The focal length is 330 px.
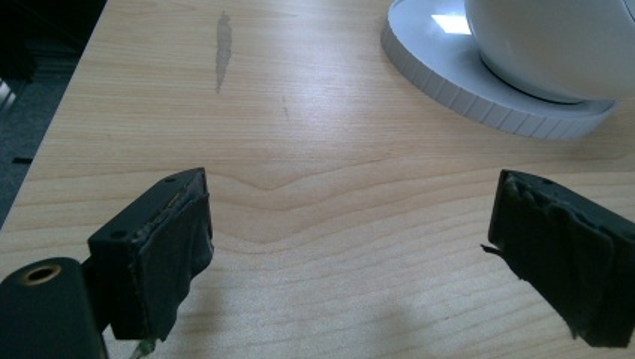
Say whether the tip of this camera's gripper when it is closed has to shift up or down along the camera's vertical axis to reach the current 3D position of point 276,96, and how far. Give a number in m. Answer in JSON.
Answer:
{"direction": "up", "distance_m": 0.053}

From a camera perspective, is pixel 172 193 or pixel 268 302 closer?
pixel 172 193

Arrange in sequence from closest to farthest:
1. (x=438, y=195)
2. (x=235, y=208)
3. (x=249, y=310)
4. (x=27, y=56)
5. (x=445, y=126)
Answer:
(x=249, y=310) < (x=235, y=208) < (x=438, y=195) < (x=445, y=126) < (x=27, y=56)

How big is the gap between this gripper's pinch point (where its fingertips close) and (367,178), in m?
0.041

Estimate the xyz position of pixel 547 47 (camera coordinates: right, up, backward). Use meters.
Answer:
(0.117, 0.068, -0.164)

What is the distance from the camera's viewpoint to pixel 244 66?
0.629 feet

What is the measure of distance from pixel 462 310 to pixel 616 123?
202 mm

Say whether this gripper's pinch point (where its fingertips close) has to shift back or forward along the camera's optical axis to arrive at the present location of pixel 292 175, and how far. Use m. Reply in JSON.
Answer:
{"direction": "forward", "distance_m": 0.032}

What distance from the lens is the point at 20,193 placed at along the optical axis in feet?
0.391

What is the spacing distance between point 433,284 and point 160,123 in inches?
5.44

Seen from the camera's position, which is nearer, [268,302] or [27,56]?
[268,302]

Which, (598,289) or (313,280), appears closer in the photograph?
(598,289)

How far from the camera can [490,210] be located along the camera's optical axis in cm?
15.2

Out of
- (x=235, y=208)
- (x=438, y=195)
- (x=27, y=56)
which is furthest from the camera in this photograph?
(x=27, y=56)

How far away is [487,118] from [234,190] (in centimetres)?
15.3

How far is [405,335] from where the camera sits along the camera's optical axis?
10.9cm

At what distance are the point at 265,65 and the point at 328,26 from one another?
75 mm

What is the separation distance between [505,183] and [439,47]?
0.165 metres

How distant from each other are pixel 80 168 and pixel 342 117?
0.401 feet

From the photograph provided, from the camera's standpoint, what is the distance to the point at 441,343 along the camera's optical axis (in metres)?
0.110

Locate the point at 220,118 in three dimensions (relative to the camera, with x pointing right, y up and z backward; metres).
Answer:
(-0.048, 0.030, -0.161)

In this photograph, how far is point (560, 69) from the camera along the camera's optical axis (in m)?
0.168

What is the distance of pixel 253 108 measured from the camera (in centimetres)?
17.0

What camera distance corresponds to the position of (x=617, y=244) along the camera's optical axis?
0.060 metres

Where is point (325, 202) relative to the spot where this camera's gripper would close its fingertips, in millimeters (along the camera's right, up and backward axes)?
(-6, -2, -25)

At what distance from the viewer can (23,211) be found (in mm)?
115

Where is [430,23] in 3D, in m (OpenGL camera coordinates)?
(0.084, 0.117, -0.240)
